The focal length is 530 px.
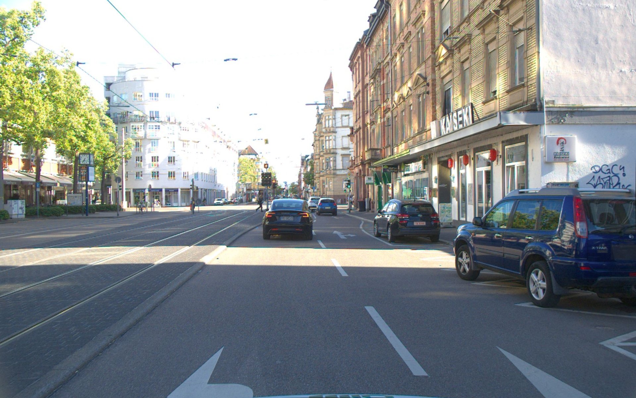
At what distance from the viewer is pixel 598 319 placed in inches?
282

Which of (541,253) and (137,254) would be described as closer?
(541,253)

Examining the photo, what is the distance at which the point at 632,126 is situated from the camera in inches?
673

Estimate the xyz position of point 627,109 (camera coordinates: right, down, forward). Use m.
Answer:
(9.68, -2.59, 17.00)

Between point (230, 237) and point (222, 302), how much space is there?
39.6ft

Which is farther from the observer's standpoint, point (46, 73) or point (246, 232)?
point (46, 73)

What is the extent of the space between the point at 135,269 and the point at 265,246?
20.1 ft

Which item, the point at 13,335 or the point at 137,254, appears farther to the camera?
the point at 137,254

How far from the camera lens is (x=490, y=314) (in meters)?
7.33

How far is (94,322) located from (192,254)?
7565 millimetres

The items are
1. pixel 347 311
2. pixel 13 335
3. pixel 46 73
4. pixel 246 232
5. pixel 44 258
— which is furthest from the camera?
pixel 46 73

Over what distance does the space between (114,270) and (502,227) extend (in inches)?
308

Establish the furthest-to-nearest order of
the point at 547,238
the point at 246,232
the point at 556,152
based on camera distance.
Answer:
the point at 246,232, the point at 556,152, the point at 547,238

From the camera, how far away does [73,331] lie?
604 centimetres

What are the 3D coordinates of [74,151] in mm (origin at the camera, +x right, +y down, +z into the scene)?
(-24528, -4169, 52744)

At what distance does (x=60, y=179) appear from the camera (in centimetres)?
6578

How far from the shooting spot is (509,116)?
55.0 feet

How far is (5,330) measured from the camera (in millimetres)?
6117

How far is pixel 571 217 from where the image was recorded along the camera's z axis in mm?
7593

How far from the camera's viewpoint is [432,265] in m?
12.8

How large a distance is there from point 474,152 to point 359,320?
1750 centimetres

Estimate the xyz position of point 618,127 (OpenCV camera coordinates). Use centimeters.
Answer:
(944, -208, 1707)

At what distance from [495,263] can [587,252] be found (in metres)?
2.30
